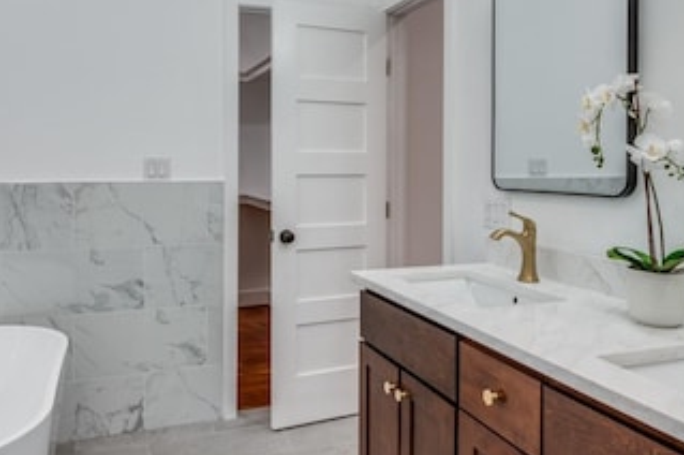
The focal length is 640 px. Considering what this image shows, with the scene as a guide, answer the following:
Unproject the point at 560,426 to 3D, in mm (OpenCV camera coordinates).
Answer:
(415, 374, 1239)

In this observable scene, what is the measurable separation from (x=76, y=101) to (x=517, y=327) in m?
2.30

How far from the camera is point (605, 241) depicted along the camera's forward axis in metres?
1.87

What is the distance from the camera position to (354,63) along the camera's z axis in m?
3.24

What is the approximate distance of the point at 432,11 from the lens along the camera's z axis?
3826 mm

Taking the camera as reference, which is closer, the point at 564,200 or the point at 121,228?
the point at 564,200

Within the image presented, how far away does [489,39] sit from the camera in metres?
2.38

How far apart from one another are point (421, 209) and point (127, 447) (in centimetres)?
203

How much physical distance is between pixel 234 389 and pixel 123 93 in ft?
5.09

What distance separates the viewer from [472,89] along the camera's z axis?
250 cm

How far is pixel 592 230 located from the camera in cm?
192

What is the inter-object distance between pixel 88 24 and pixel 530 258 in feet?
7.28

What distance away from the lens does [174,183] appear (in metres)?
3.07

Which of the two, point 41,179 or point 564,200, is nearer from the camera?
point 564,200

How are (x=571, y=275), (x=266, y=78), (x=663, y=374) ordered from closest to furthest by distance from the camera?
(x=663, y=374), (x=571, y=275), (x=266, y=78)

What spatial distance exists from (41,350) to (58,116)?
3.46 ft

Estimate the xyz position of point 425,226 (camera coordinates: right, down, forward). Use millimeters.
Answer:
(497, -14, 3825)

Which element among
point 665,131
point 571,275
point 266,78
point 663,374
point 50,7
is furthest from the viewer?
point 266,78

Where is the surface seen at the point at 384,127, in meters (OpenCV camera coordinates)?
(0.22, -0.52, 3.30)

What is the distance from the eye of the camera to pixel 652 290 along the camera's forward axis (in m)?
1.46

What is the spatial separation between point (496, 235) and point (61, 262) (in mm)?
2007

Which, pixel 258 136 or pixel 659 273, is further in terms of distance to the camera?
pixel 258 136

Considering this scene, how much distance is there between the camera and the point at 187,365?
10.4 feet
